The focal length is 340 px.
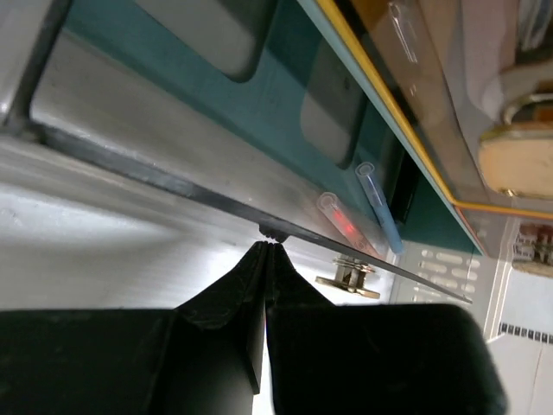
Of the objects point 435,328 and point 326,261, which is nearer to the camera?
point 435,328

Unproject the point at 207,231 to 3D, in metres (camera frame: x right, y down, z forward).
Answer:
(-0.033, 0.009, 0.155)

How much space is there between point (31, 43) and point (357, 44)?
3.50 inches

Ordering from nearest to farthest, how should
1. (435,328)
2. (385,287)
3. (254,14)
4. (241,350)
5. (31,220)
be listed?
1. (435,328)
2. (241,350)
3. (31,220)
4. (254,14)
5. (385,287)

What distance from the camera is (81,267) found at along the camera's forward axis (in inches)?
4.53

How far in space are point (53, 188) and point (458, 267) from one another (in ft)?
1.12

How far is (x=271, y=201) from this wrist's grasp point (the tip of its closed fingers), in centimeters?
4.1

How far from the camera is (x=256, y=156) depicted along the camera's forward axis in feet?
0.56

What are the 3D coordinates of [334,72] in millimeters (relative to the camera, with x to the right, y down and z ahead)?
(34, -86, 206)

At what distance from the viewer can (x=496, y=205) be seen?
0.463 feet

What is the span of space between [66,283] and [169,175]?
0.05m

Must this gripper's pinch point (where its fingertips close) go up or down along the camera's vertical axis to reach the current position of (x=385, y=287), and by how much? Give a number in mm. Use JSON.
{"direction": "down", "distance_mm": 60}

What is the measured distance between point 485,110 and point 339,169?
120 mm

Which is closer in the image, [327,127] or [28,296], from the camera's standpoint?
[28,296]

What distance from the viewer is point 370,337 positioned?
3.2 centimetres

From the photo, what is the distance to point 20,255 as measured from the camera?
10.1 centimetres

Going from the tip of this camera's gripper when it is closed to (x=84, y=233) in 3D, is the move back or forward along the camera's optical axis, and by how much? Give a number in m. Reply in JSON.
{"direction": "back", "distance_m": 0.036}

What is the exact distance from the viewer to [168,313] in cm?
3.5

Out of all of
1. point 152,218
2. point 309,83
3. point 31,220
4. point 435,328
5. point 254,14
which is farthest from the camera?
point 309,83

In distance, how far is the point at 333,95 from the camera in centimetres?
20.9

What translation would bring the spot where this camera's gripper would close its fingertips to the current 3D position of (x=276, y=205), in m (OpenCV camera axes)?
(0.004, -0.020, 0.038)

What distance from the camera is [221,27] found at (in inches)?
5.57

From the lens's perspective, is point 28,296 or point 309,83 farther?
point 309,83

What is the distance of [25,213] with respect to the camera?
100 mm

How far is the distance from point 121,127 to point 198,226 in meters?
0.05

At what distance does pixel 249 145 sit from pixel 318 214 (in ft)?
0.25

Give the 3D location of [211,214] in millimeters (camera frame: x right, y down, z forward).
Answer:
(-31, 1, 154)
